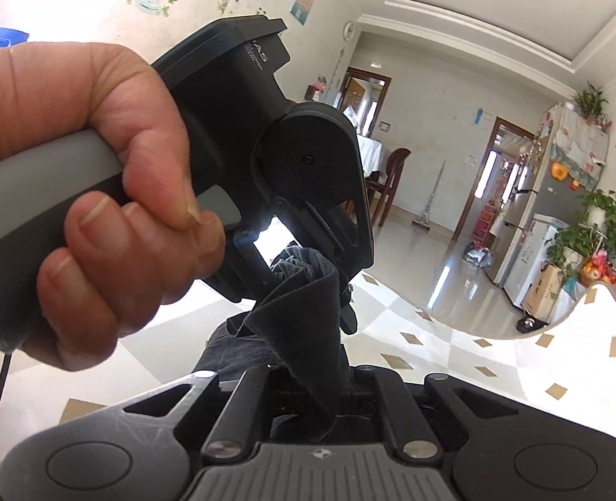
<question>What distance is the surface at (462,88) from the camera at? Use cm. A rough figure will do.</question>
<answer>About 416 centimeters</answer>
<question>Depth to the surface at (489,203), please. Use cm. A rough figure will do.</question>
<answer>About 442 centimeters</answer>
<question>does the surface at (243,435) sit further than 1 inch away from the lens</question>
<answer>Yep</answer>
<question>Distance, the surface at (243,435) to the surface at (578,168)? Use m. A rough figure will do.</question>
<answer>About 3.28 meters</answer>
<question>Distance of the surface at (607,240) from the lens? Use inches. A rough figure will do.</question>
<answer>About 60 inches</answer>
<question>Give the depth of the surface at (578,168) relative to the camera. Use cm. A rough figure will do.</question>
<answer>About 216 centimeters</answer>
